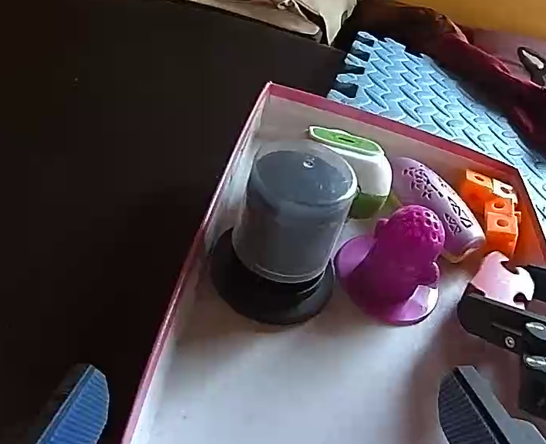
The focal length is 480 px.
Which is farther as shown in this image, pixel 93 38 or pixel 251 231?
pixel 93 38

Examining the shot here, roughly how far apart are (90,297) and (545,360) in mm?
201

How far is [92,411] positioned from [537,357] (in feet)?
0.51

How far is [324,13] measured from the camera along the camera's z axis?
586mm

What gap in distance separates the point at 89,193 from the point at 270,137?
0.390ft

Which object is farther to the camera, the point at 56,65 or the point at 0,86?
the point at 56,65

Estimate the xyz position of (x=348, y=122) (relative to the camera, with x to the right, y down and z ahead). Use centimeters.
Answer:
(4.9, -6.5, 30.2)

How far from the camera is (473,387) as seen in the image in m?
0.10

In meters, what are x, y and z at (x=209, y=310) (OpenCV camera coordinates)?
(-0.027, 0.038, 0.199)

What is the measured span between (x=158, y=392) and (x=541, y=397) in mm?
136

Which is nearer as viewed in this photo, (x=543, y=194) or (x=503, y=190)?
(x=503, y=190)

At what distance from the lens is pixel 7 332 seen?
19.5cm

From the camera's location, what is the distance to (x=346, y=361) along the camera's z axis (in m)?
0.20

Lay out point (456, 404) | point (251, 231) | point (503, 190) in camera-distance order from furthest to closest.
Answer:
point (503, 190) > point (251, 231) > point (456, 404)

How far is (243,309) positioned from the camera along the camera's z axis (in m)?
0.20

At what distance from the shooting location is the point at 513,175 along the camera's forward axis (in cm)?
30.3

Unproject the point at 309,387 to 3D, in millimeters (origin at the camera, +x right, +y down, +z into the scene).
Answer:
(15, 67, 185)

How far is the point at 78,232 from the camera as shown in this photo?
0.802 ft

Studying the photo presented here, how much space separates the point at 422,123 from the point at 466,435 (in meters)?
0.33

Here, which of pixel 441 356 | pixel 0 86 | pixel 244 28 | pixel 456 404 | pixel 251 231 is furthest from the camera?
pixel 244 28

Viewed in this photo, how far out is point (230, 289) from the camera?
7.98 inches

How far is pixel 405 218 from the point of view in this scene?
210mm

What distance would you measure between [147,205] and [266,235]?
0.11 meters
